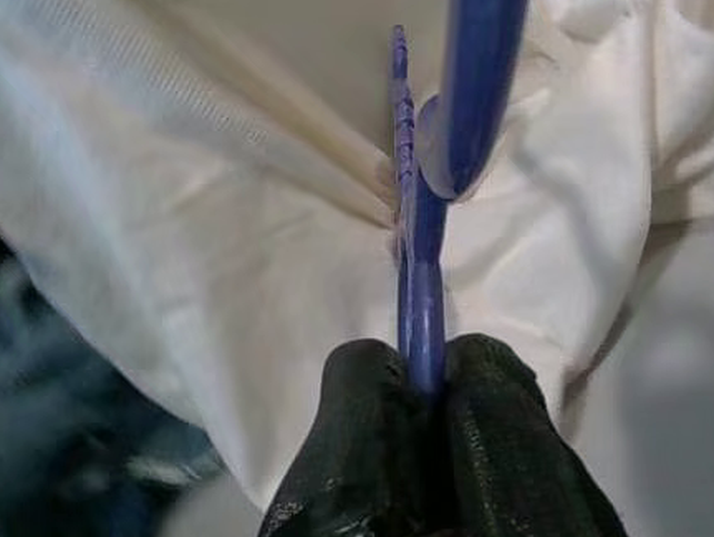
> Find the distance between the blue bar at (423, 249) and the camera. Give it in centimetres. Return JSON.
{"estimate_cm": 9.6}
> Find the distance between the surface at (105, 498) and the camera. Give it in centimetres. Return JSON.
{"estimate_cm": 38.7}
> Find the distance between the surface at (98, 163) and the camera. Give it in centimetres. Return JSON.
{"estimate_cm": 21.7}
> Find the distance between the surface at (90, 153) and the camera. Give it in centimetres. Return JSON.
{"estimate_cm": 21.6}
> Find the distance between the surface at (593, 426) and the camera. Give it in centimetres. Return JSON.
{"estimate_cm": 19.1}
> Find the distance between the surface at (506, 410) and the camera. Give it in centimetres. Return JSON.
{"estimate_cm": 7.4}
